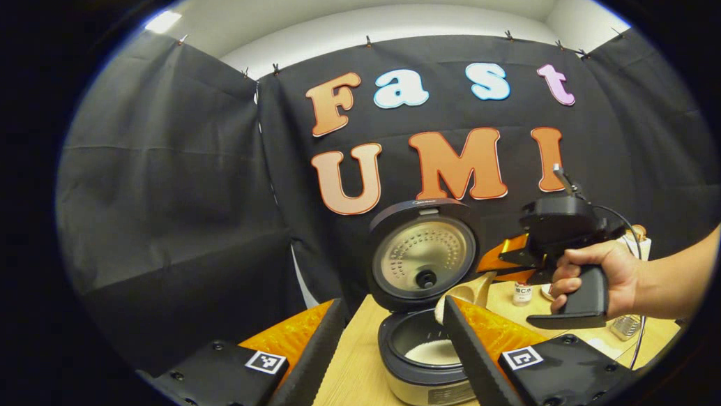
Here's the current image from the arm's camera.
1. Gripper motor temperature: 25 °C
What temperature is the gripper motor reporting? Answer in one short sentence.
The gripper motor is at 25 °C.
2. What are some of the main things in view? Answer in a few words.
Rice cooker, hand-held gripper, table, black curtains, wall letters
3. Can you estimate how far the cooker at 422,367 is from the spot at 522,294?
484 mm.
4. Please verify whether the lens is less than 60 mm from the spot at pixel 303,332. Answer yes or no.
No.
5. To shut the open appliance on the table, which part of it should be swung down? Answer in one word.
Lid
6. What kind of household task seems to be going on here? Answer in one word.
Cooking
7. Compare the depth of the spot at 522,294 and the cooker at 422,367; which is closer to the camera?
The cooker.
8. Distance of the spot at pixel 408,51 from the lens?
762 mm.
